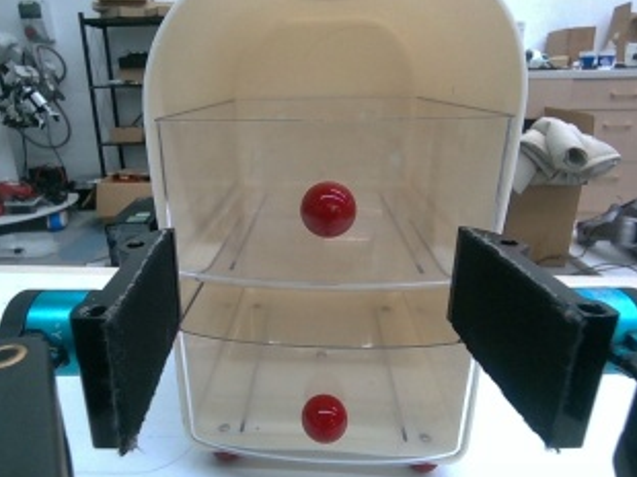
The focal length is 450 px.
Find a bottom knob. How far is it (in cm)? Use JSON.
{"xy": [323, 418], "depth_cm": 16.2}
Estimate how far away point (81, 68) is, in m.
3.004
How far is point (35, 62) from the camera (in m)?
2.890
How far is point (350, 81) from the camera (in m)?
0.280
